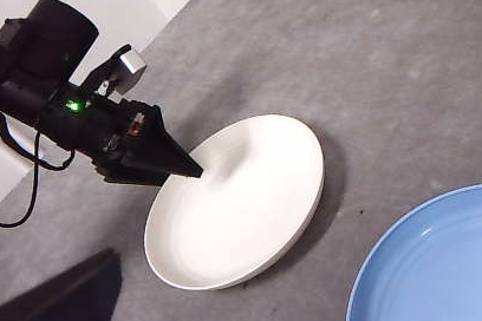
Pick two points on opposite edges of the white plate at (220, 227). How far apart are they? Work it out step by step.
Physical size ~ 19.5 cm
Opposite edges: (166, 281), (306, 127)
Size in the image = sqrt((306 - 166)**2 + (281 - 127)**2) = 208 px
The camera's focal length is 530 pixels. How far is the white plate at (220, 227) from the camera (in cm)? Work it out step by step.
Distance = focal length * physical size / size in the image = 530 * 19.5 / 208 = 49.7 cm
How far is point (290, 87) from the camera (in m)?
0.630
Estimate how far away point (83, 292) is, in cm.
10.5
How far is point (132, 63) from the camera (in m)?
0.511
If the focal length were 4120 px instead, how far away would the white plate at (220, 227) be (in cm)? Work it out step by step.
Distance = focal length * physical size / size in the image = 4120 * 19.5 / 208 = 386.2 cm
